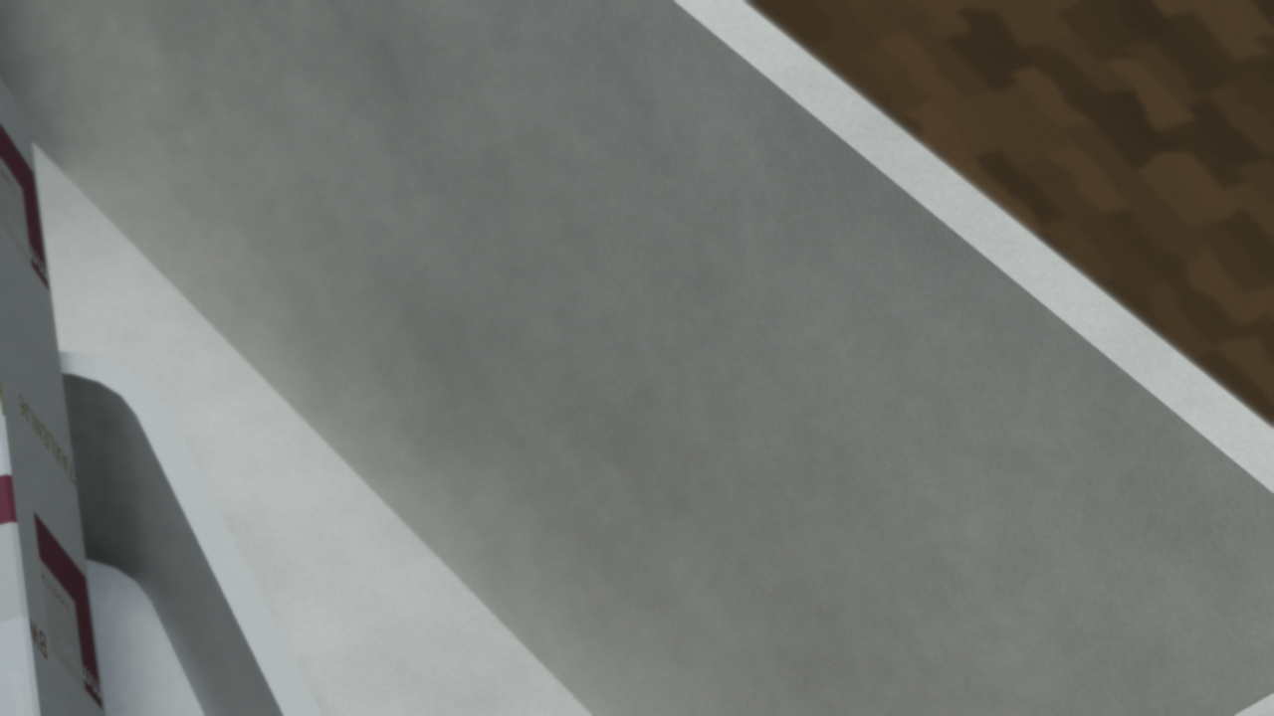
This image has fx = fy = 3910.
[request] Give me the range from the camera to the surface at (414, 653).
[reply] roughly 71.0 centimeters
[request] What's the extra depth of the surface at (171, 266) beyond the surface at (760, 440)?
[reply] roughly 17.2 centimeters
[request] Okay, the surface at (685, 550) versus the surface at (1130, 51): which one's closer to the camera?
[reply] the surface at (685, 550)
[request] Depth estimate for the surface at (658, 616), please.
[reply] roughly 66.2 centimeters
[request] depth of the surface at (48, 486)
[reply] roughly 65.2 centimeters
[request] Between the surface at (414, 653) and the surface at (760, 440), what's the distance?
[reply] roughly 12.4 centimeters
